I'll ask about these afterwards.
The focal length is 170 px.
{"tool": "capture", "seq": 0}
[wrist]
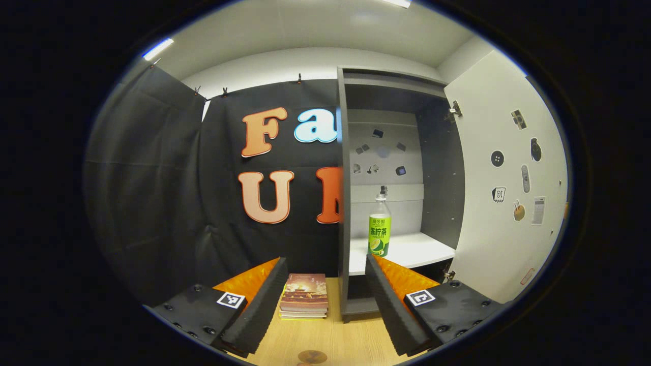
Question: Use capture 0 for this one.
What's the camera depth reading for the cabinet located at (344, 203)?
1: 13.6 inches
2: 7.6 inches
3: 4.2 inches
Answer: 1

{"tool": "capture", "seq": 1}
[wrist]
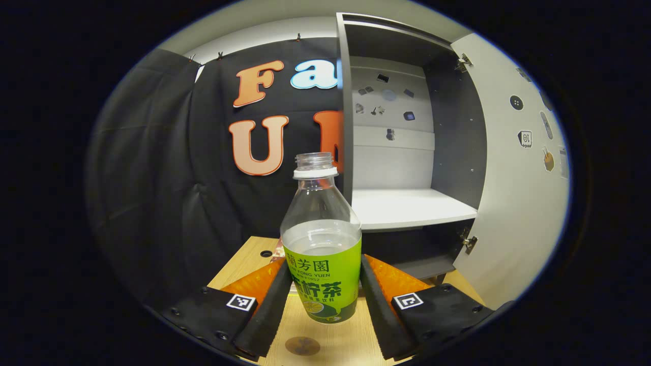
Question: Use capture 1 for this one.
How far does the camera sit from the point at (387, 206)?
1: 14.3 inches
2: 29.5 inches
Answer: 1

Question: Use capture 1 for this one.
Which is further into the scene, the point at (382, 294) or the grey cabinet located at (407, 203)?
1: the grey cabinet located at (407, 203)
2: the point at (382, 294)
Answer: 1

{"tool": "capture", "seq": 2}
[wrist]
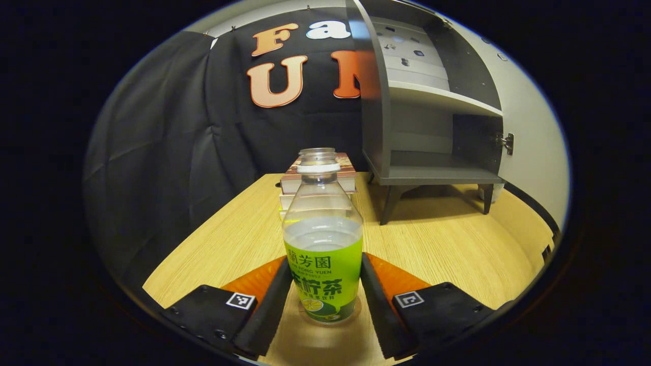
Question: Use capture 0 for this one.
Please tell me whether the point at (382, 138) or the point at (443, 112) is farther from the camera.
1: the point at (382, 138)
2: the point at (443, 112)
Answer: 1

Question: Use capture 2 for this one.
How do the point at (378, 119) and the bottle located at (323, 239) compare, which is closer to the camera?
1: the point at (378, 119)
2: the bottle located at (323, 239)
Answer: 2

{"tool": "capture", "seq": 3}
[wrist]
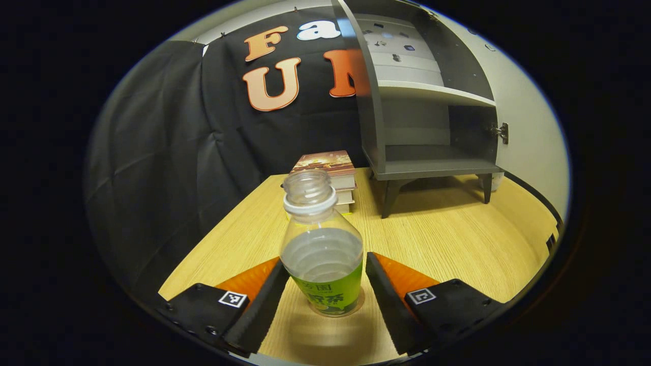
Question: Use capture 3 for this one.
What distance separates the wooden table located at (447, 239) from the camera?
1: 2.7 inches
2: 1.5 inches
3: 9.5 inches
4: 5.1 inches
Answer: 3

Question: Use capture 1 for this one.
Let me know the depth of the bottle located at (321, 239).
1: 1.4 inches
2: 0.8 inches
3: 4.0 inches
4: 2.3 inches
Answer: 3

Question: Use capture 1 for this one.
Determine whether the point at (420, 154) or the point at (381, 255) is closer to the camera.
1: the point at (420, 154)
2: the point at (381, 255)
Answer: 2

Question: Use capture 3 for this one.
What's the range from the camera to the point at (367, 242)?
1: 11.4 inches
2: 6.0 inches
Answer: 1

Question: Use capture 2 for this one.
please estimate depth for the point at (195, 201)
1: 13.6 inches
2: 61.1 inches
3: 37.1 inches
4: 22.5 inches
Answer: 4

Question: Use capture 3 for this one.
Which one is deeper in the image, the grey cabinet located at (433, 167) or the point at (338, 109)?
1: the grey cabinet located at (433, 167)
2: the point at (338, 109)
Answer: 2

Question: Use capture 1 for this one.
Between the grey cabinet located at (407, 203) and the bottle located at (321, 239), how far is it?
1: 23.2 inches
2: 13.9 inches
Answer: 2

